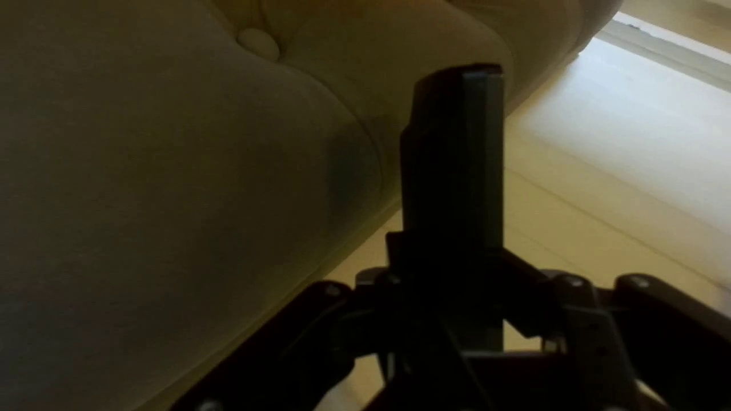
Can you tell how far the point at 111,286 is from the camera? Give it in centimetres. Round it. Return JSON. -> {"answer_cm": 11}
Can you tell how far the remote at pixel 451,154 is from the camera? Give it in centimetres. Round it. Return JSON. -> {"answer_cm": 14}
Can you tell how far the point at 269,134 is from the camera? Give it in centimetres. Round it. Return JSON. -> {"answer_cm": 16}
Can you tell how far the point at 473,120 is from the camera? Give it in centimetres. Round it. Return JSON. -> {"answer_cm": 13}
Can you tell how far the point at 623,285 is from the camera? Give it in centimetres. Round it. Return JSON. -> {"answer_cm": 12}
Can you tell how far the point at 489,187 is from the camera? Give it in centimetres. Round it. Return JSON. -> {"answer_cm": 14}
